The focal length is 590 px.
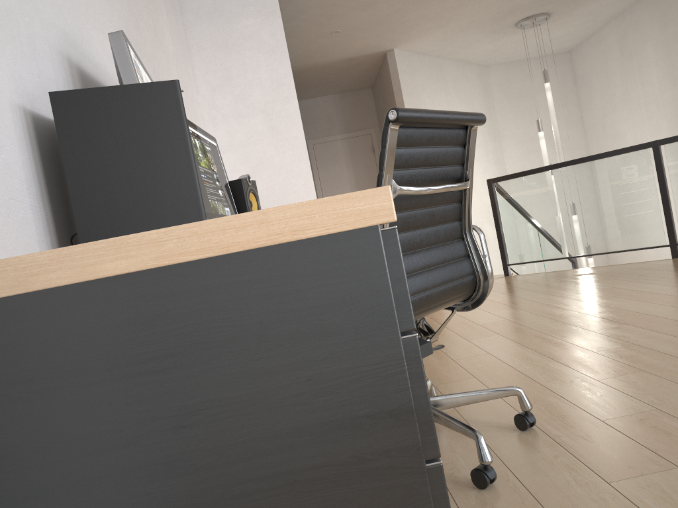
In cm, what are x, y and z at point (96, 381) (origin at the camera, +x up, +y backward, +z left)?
(-14, -65, 27)

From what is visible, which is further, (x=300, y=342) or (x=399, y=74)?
(x=399, y=74)

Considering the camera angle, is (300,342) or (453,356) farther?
(453,356)

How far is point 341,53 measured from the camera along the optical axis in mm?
6460

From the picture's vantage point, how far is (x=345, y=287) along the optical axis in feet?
2.18

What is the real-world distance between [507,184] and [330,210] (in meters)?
5.47

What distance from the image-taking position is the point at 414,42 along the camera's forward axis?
6.59 m

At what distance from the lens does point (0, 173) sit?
3.28 ft

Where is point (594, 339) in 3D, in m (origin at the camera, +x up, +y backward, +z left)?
(-0.41, -2.78, -1.21)

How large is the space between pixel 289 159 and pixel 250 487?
123 inches

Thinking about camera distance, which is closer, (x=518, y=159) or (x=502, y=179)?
(x=502, y=179)

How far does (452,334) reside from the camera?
355cm

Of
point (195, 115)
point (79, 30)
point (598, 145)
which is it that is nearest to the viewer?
point (79, 30)

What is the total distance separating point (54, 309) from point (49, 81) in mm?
850

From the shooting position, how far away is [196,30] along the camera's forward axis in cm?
361

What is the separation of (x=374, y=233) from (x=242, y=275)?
156 millimetres

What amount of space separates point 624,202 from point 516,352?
3.00 meters

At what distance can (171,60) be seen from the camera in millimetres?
2916

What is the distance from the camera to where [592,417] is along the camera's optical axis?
183 centimetres

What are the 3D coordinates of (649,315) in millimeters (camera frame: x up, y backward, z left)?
(-321, -3047, -1610)

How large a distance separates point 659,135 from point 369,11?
3763 millimetres

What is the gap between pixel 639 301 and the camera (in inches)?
136

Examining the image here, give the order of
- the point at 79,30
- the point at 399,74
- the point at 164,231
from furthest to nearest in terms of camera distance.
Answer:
the point at 399,74, the point at 79,30, the point at 164,231
